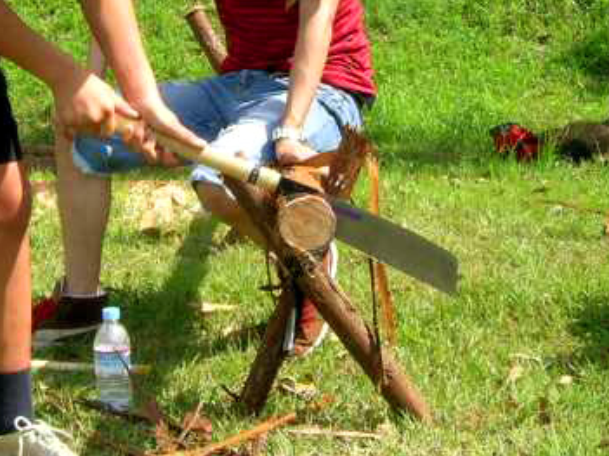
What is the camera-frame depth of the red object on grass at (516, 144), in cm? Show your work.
Opposite edges: (489, 132), (541, 148)
Real size across the view: about 34.6 cm
Size in pixels = sqrt((541 - 489)^2 + (148 - 132)^2) = 54 px
Focal length: about 1290 px
Depth = focal length * real size / size in pixels = 1290 * 34.6 / 54 = 826.6 cm
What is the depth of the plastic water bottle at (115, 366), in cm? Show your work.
Opposite edges: (111, 305), (113, 412)
Real size across the view: about 30.2 cm
Size in pixels = sqrt((113 - 111)^2 + (412 - 305)^2) = 107 px
Depth = focal length * real size / size in pixels = 1290 * 30.2 / 107 = 364.1 cm
